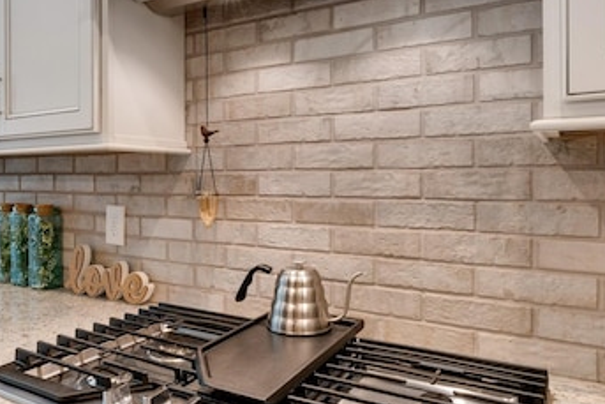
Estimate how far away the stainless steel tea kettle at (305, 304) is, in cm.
117.7
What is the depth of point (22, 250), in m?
1.976
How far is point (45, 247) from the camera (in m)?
1.906
